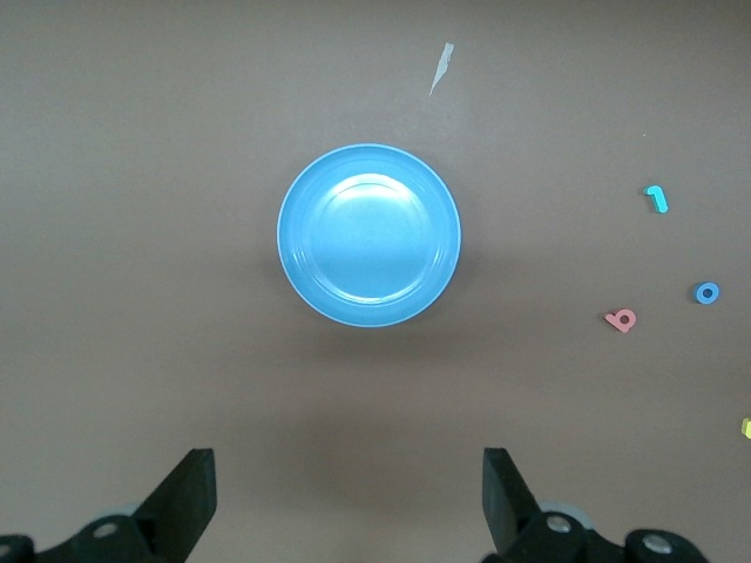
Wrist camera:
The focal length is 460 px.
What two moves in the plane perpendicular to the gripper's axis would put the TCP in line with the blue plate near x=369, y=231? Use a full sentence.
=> In the gripper frame, pointing the fingers straight at the blue plate near x=369, y=231 calls for a shift of 2 millimetres to the left and 93 millimetres up.
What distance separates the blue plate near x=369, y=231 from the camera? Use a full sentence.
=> By my estimate, the blue plate is 509 millimetres from the camera.
